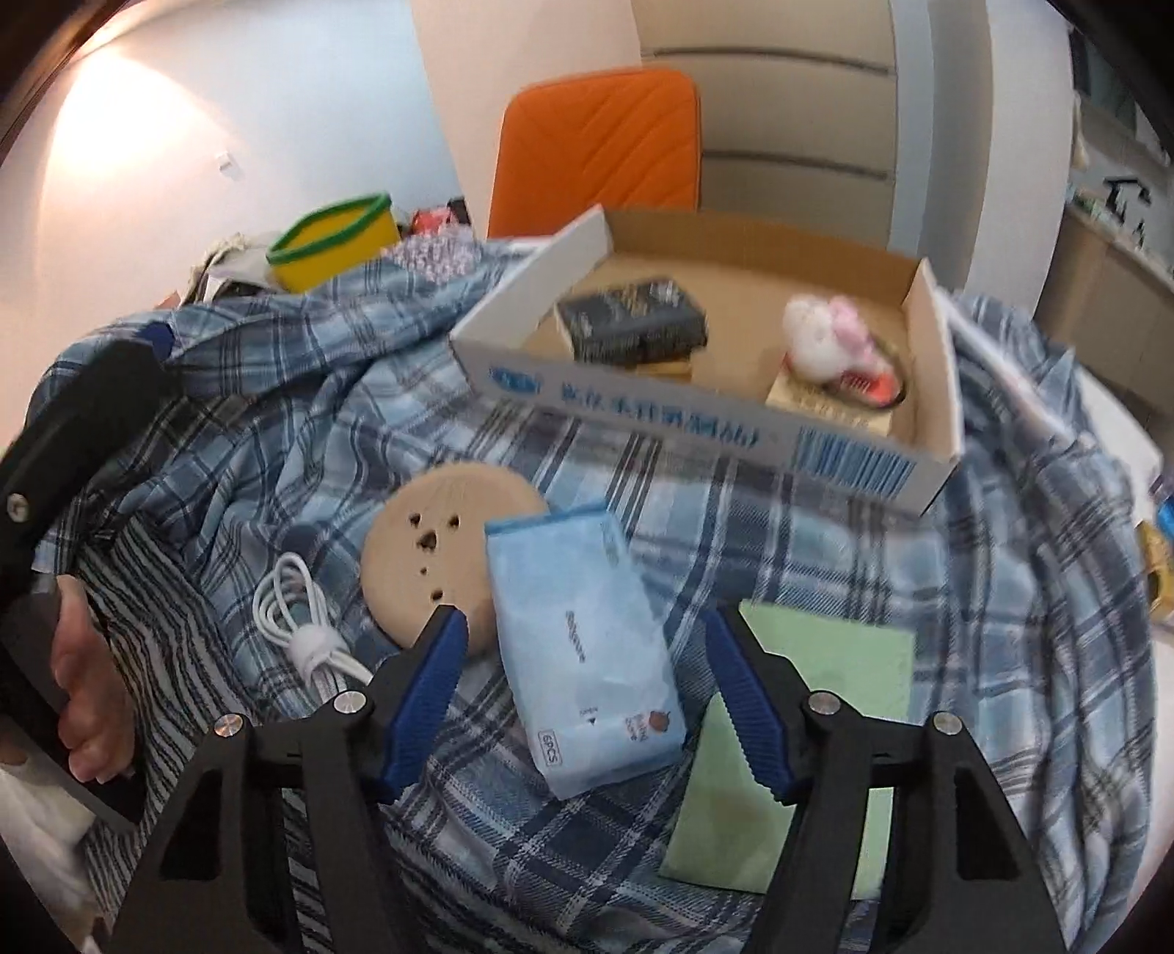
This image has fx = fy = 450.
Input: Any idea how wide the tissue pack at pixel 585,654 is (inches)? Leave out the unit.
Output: 1.7
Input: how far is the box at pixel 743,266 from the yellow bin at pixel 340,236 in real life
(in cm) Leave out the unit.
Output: 34.7
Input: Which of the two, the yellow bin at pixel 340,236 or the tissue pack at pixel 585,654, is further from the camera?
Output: yellow bin
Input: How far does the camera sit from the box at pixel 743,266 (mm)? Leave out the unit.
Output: 280
